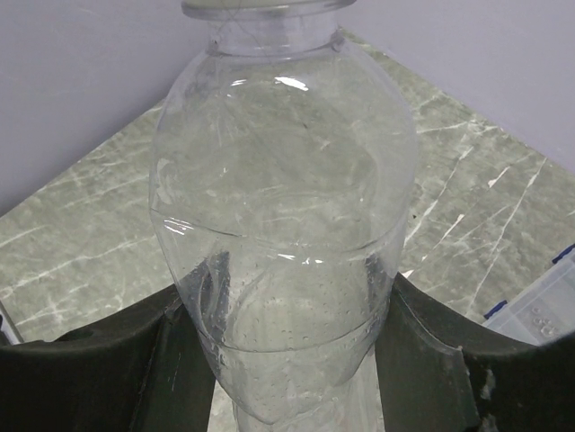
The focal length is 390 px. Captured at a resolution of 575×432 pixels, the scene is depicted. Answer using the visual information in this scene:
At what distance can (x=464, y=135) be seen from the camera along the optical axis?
58.6 cm

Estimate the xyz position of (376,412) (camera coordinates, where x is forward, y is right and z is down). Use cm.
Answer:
(44.6, 10.4, 22.8)

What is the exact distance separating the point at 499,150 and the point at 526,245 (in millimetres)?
152

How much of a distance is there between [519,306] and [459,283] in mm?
77

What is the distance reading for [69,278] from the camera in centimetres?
57.3

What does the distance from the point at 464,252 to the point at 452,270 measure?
0.031 m

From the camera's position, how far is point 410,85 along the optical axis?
2.095 ft

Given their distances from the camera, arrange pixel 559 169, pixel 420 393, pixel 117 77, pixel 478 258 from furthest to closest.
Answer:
pixel 117 77 → pixel 559 169 → pixel 478 258 → pixel 420 393

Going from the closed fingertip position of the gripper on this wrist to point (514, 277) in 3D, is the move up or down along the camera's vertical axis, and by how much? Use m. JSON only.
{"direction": "down", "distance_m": 0.062}

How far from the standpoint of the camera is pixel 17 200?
66.5 cm

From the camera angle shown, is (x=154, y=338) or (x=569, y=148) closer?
(x=154, y=338)

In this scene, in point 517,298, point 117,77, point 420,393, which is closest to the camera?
point 420,393

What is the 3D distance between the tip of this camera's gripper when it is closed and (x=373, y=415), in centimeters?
37.8

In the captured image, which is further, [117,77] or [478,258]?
[117,77]

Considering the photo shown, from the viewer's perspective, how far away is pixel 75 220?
61.3 cm

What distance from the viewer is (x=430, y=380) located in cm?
6.7

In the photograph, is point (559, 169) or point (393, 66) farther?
point (393, 66)

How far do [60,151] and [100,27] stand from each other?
0.211 metres

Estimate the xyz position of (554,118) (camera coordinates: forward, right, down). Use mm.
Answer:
(507, 367, -134)

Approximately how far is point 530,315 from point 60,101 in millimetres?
708

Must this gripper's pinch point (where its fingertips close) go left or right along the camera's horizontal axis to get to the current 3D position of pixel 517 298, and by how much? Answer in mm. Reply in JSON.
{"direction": "right", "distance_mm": 266}

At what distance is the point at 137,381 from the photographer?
0.239 ft

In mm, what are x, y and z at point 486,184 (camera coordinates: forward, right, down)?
(546, 289, -45)

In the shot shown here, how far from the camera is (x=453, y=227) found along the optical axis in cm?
52.6

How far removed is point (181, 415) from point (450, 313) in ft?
0.223

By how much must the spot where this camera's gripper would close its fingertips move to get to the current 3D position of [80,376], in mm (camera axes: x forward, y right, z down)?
(-93, -33, 4)

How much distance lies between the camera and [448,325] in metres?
0.079
